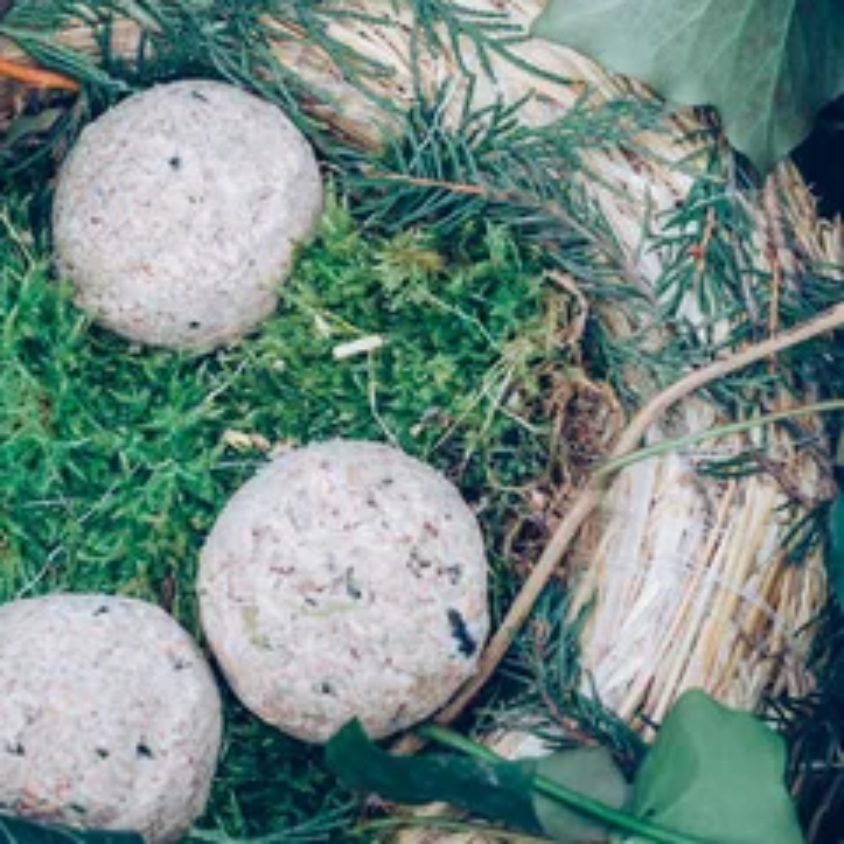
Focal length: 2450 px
The estimated width of the pale round ball at <344, 590> is 64 mm.
The vector from the pale round ball at <344, 590> to the woven nest at <351, 78> has a length of 124 mm.
